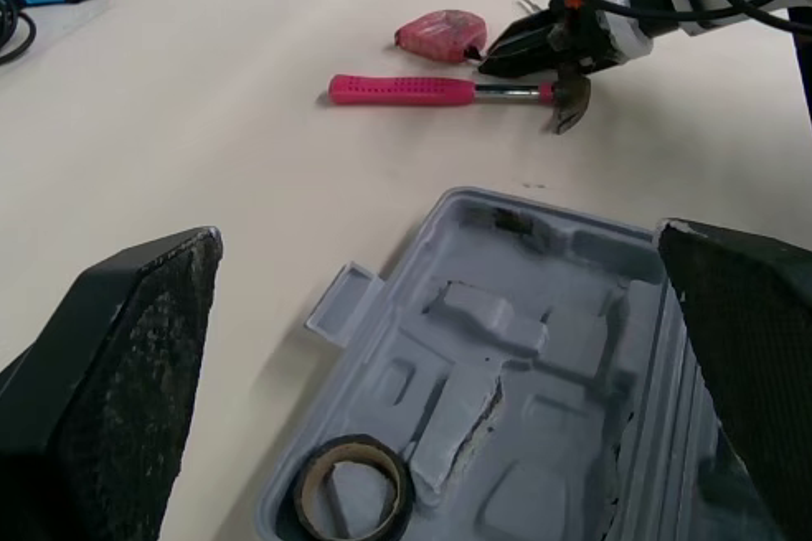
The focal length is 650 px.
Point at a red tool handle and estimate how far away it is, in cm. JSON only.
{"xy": [418, 91], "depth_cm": 43.6}
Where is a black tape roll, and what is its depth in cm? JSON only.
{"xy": [363, 449], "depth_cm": 23.5}
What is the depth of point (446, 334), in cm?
27.9
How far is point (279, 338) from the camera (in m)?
0.29
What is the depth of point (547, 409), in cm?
25.0
